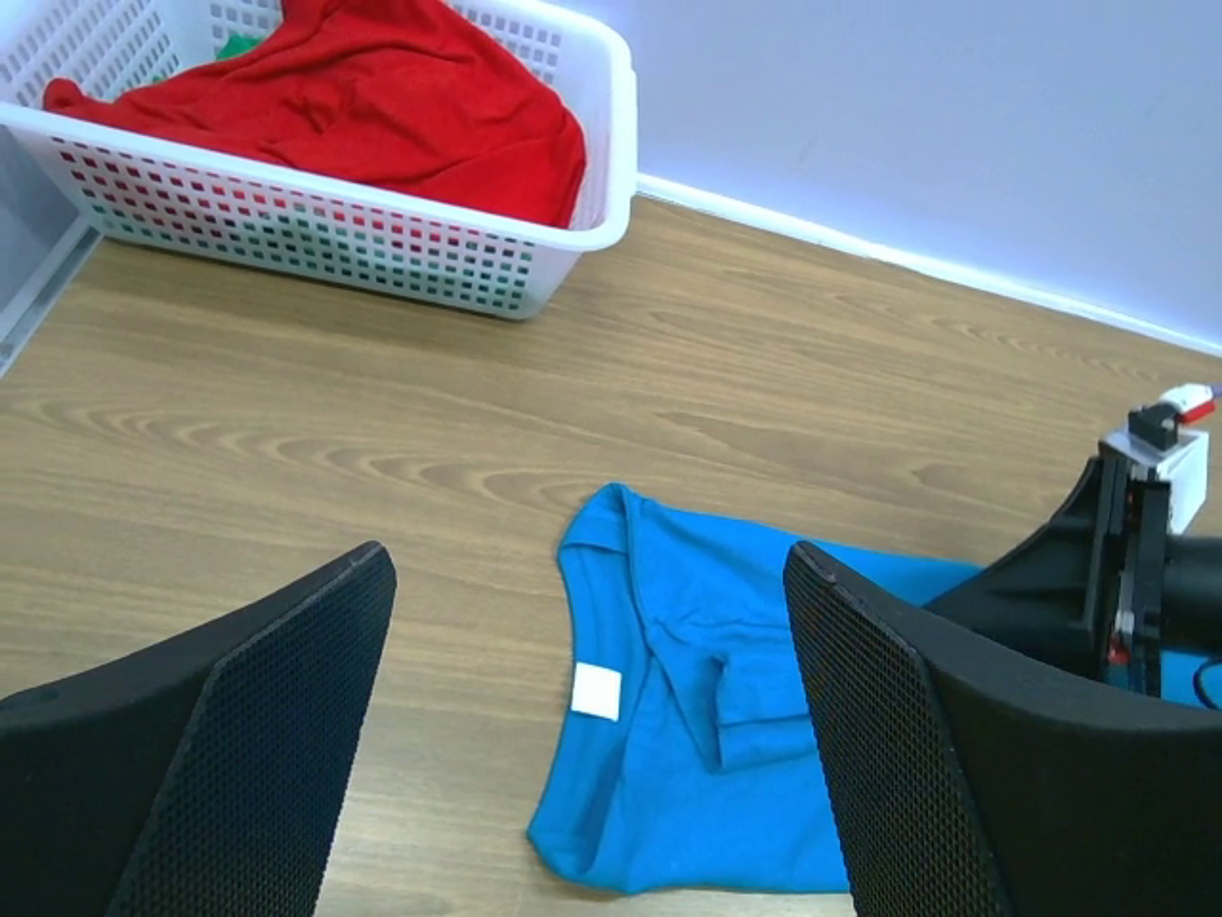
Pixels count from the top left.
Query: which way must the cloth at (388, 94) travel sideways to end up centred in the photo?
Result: right
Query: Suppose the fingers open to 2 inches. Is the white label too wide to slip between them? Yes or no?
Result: no
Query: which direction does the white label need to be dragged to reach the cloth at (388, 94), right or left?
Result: left
